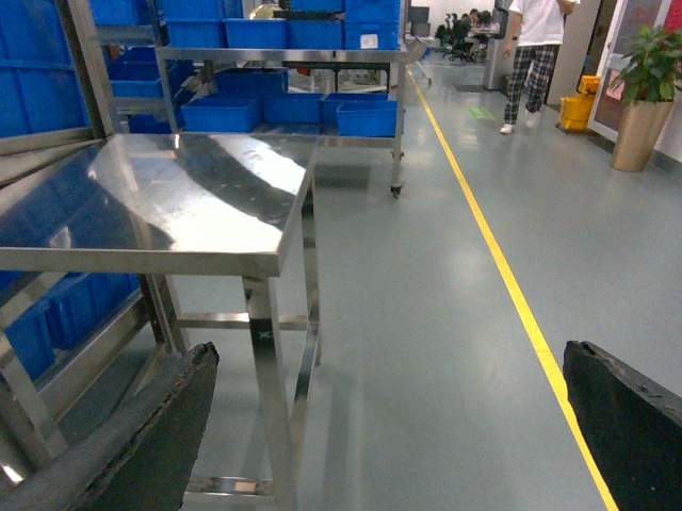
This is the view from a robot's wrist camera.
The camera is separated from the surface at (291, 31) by 258 centimetres.
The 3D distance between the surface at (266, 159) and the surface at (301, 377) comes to 61 centimetres.
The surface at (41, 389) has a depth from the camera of 101 centimetres.
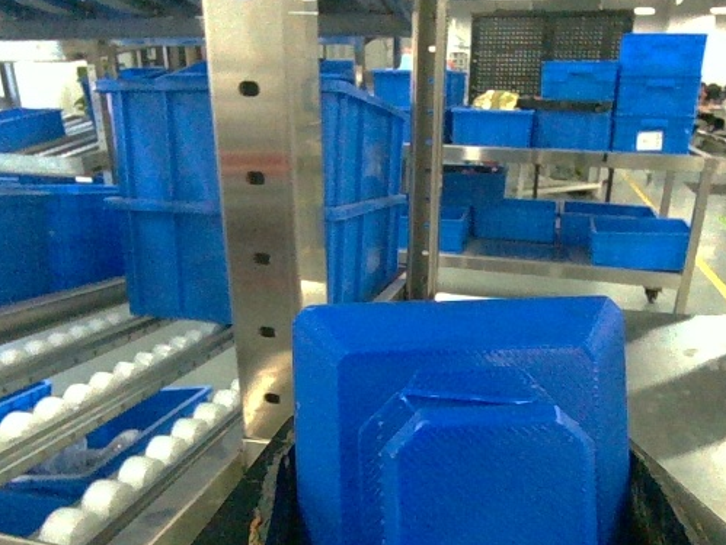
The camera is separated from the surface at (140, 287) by 89 centimetres.
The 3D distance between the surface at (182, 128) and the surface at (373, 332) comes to 81 centimetres.
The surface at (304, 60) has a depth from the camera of 36 centimetres.
